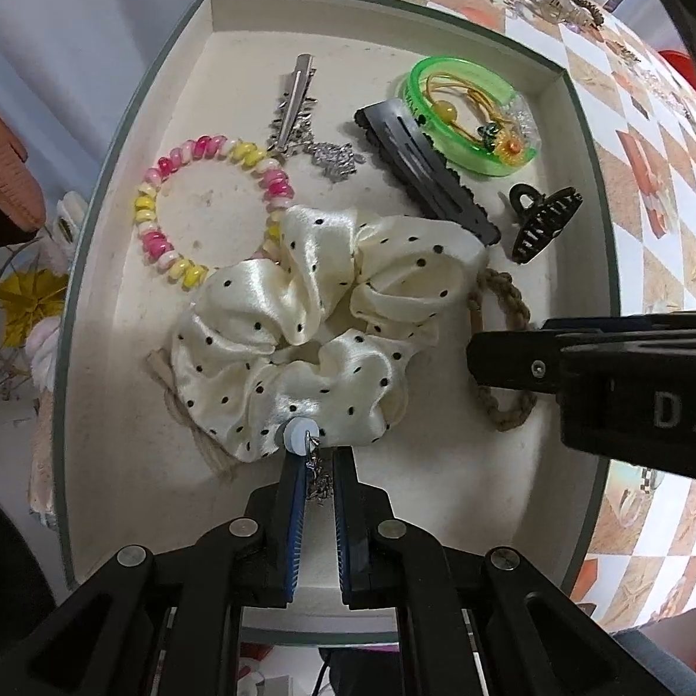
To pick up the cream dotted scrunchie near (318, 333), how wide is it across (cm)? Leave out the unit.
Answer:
6.8
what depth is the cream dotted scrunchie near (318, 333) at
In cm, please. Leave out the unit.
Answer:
12.2
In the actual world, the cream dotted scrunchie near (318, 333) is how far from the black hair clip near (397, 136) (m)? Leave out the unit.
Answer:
0.095
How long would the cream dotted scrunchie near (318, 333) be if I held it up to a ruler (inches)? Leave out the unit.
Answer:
3.8
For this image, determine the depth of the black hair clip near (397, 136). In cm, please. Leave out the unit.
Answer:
13.3
